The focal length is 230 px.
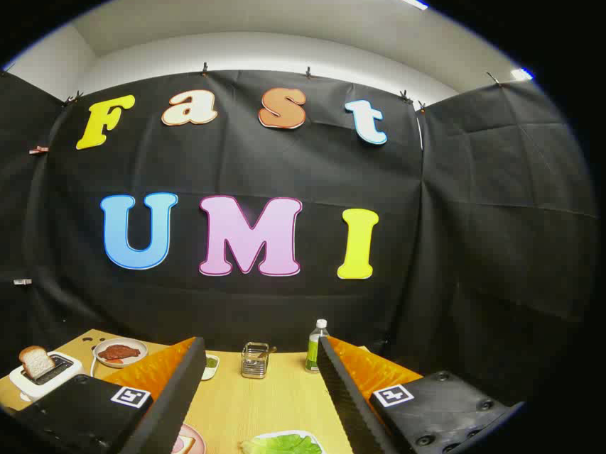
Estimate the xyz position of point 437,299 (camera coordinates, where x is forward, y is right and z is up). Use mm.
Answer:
(835, 590, -329)

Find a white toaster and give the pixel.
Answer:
(41, 379)

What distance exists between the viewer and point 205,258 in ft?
2.395

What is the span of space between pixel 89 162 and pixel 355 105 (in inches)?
48.81

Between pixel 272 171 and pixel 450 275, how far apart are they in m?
0.865

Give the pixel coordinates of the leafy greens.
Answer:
(282, 450)

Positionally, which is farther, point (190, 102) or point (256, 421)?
point (190, 102)

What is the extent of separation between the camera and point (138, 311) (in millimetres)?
653

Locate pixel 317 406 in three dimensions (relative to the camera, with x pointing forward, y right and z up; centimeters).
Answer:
(39.9, 6.1, -49.2)

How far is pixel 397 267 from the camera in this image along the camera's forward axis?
3.014 feet

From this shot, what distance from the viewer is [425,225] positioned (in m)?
0.956

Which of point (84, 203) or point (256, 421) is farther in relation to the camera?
point (84, 203)

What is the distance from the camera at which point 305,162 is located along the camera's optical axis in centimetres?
84.9

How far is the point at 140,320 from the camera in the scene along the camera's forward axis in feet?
2.132

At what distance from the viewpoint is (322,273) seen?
0.820m

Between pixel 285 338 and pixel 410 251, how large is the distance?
2.172 feet

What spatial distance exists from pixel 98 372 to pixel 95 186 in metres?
0.804

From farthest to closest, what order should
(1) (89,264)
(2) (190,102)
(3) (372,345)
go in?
(3) (372,345)
(2) (190,102)
(1) (89,264)

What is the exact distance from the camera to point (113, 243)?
0.652 metres
